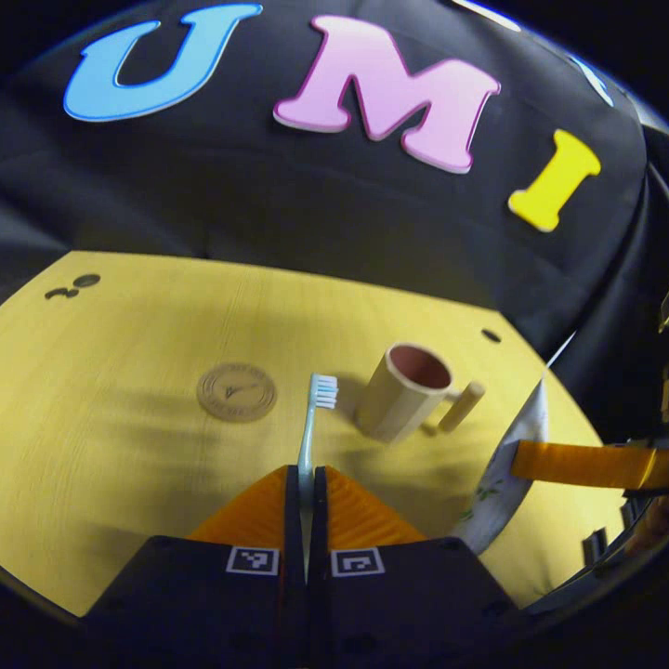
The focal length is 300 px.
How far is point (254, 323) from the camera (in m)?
0.46
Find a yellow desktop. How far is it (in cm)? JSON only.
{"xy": [87, 437], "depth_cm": 22.7}
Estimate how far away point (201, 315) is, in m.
0.45
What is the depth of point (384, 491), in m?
0.27
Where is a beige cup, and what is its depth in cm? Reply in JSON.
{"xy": [403, 392], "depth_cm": 25.4}
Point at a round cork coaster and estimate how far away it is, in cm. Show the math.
Position in the image: (236, 391)
Endpoints: (196, 392), (276, 392)
Apparent span = 276 - 196 = 80 px
Physical span ~ 9.5 cm
Depth = focal length * physical span / apparent span = 300 * 9.5 / 80 = 35.6 cm
